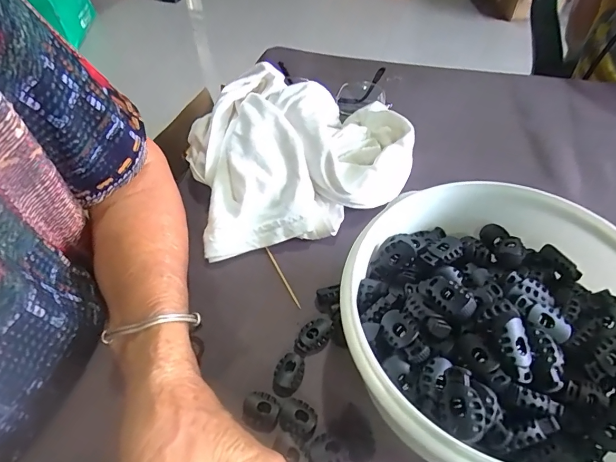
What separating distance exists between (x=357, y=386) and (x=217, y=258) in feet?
0.446

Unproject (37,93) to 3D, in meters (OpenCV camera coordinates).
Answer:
(-0.143, -0.073, 0.214)

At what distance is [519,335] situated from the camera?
185 mm

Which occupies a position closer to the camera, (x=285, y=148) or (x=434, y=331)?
(x=434, y=331)

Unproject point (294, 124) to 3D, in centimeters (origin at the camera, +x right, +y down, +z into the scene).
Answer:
(-1.1, -8.5, 32.0)

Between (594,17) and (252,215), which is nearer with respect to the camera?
(252,215)

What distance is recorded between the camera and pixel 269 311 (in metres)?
0.284

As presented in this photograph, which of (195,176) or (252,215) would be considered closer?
(252,215)

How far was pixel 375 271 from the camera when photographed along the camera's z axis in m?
0.247

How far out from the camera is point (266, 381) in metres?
0.252

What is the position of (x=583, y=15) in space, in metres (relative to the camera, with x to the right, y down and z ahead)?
(0.347, -0.272, 0.504)

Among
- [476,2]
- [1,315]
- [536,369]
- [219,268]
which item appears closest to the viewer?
[536,369]

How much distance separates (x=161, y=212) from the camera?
284 millimetres

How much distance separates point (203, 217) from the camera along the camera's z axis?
352 mm

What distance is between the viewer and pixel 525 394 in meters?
0.179

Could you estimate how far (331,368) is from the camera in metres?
0.260

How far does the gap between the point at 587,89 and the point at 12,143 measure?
0.519 m

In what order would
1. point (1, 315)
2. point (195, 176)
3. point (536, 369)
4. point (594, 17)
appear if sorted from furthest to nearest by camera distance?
1. point (594, 17)
2. point (195, 176)
3. point (1, 315)
4. point (536, 369)

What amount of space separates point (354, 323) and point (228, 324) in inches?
4.47

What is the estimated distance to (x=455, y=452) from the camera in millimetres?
162

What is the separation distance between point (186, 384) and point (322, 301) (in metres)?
0.112

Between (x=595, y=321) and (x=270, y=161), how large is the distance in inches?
9.16
